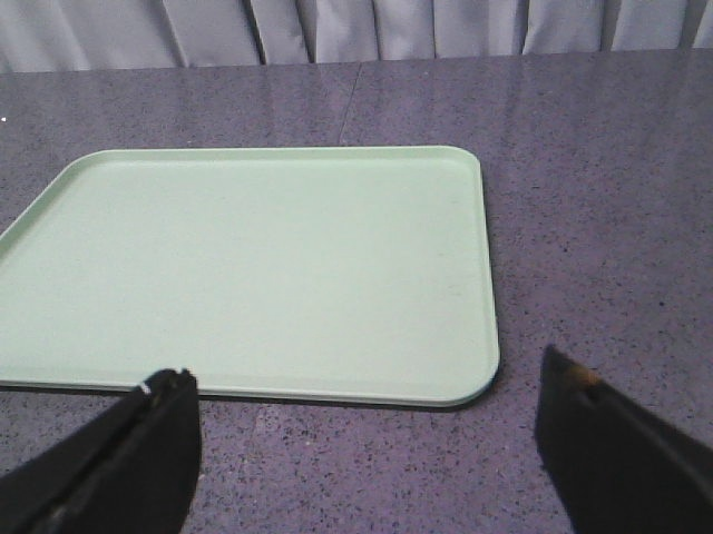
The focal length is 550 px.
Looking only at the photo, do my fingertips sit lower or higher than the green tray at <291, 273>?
lower
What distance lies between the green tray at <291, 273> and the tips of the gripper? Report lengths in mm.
~275mm
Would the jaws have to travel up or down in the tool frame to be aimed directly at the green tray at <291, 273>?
down
